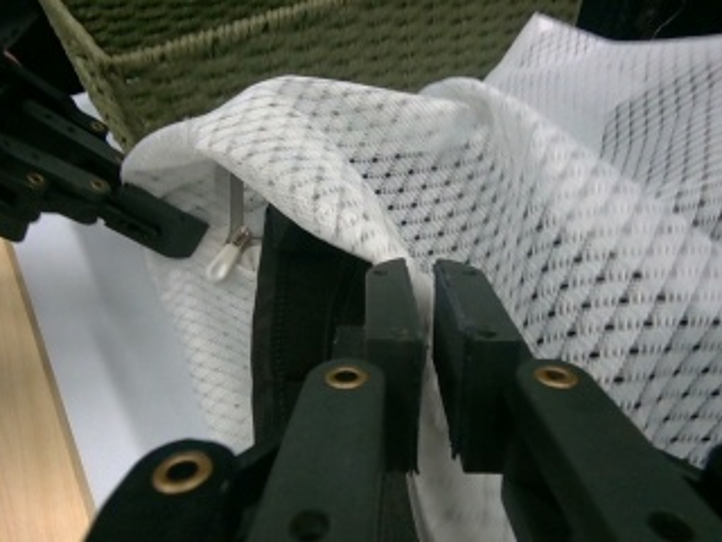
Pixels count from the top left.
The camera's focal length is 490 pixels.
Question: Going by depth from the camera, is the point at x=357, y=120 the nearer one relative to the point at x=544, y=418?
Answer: No

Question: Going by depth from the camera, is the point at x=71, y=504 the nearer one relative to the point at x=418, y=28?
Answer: Yes

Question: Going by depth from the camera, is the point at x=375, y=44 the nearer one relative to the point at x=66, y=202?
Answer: No

